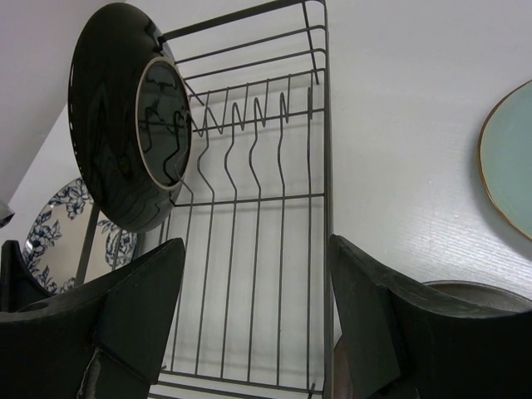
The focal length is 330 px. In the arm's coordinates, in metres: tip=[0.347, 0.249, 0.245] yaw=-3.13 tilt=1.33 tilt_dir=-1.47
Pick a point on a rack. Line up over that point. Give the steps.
Rack: pixel (250, 233)
Going straight down, the gripper lands at: (337, 304)
Error right in the picture ≈ -0.094 m
Error up in the picture ≈ 0.087 m
Picture right, in the arm's axes = (cos(yaw), sin(yaw)) = (cos(-3.13), sin(-3.13)) = (-1.000, -0.012)
Picture up, in the arm's axes = (-sin(yaw), cos(yaw)) = (0.012, -1.000)
Move = error right × picture right + error up × picture up = -0.094 × (-1.000, -0.012) + 0.087 × (0.012, -1.000) = (0.095, -0.086) m
Target = tip + move = (0.347, 0.249) + (0.095, -0.086) = (0.442, 0.163) m
Length of the move = √(0.095² + (-0.086)²) = 0.128 m
Lined up to begin with (within 0.02 m)? 0.128 ≥ 0.02, so no
